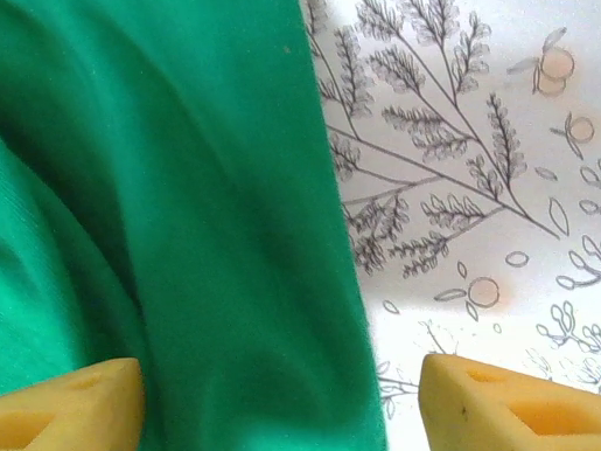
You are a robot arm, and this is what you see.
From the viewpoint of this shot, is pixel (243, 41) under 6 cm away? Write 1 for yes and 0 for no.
0
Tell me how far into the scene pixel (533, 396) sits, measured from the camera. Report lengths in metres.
I'd say 0.075 m.
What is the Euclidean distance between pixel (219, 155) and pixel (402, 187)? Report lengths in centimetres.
Somewhere around 5.5 cm.
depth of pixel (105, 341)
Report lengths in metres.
About 0.112 m from the camera.
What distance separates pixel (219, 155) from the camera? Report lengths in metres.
It's roughly 0.115 m from the lens.
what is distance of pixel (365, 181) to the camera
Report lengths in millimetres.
137 mm or so.
